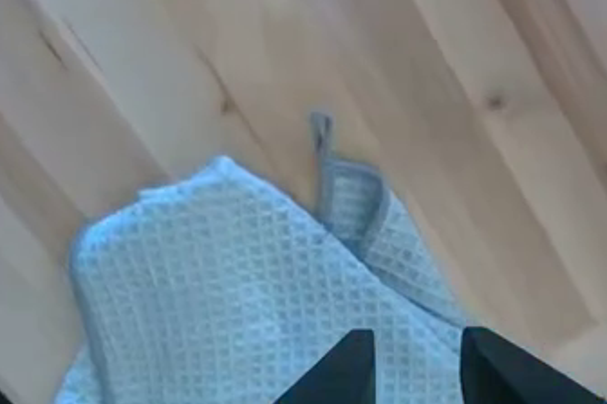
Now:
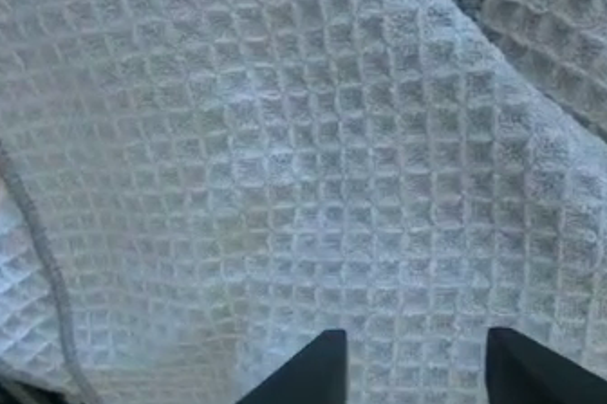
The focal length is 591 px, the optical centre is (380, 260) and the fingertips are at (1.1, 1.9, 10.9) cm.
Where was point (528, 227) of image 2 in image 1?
[395, 352]
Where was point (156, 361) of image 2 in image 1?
out of view
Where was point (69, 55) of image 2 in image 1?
[162, 283]
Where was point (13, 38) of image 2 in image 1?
[128, 276]
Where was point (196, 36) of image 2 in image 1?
[231, 273]
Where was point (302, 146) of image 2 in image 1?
[280, 320]
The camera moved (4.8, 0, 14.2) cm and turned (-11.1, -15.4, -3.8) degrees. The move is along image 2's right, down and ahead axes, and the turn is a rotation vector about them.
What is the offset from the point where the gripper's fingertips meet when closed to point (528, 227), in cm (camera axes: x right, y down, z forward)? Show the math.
In image 1: (395, 352)
Lens distortion: small
With the camera's turn undone = (395, 352) rotated by (11.1, 15.4, 3.8) degrees = (556, 244)
Shift in x = 556 - 528 = 28 px
Pixels from centre = 556 - 380 = 176 px
Depth = (focal length * move right - pixels from centre * move ahead) / shift = (591 * 4.8 - 176 * 14.2) / 28 = (2836.8 - 2499.2) / 28 = 337.6 / 28 = 12.1 cm
Right of the camera = (x - centre x) * depth / focal length = (528 - 380) * 12.1 / 591 = 3.0 cm
Down from the camera = (y - centre y) * depth / focal length = (227 - 260) * 12.1 / 591 = -0.7 cm
From the fingertips = (right, down, depth) - fingertips = (3.0, -0.7, 12.1) - (1.1, 1.9, 10.9) = (1.9, -2.6, 1.2) cm
Between the fingers? no
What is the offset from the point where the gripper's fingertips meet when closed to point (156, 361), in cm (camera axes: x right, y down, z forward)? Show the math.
In image 1: out of view, so can't triangulate
Estimated depth ≈ 18.1 cm
Right of the camera = (x - centre x) * depth / focal length = (156 - 380) * 18.1 / 591 = -6.9 cm
Down from the camera = (y - centre y) * depth / focal length = (361 - 260) * 18.1 / 591 = 3.1 cm
From the fingertips = (right, down, depth) - fingertips = (-6.9, 3.1, 18.1) - (1.1, 1.9, 10.9) = (-8.0, 1.2, 7.2) cm
Between the fingers? no
